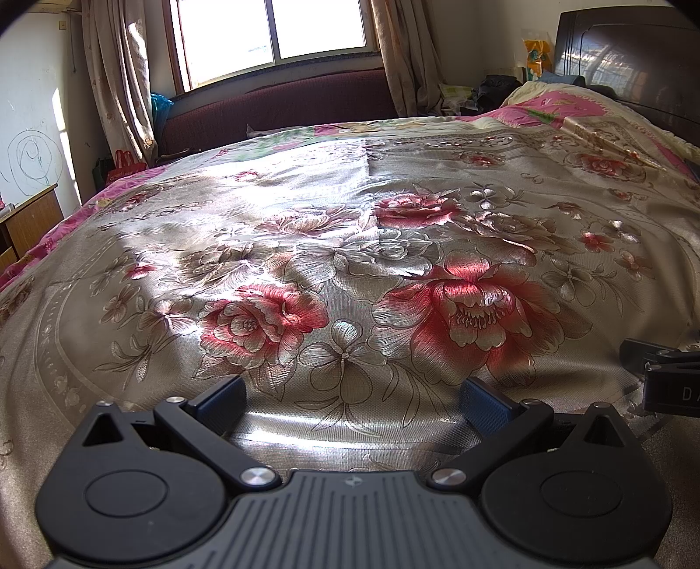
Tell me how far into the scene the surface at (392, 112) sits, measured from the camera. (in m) 1.592 m
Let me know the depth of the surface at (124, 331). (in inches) 6.9 in
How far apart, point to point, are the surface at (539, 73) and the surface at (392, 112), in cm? 84.7 cm
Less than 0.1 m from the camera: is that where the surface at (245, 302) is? nope
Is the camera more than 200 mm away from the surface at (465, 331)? nope
